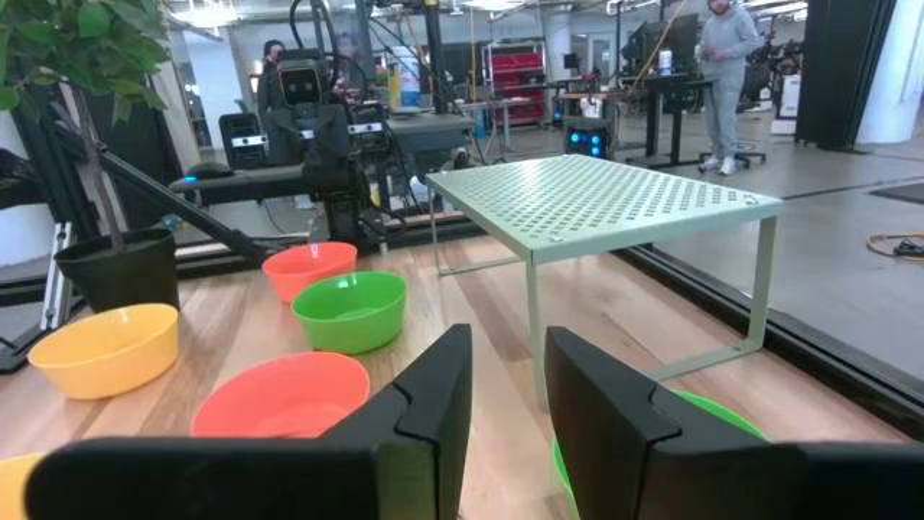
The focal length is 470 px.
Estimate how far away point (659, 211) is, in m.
0.35
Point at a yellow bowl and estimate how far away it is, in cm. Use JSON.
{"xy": [139, 353], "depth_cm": 41.8}
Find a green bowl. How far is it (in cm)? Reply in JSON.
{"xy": [364, 325], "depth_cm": 43.5}
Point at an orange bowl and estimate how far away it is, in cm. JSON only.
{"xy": [309, 254], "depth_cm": 63.9}
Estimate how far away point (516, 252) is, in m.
0.33
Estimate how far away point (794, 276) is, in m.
2.19
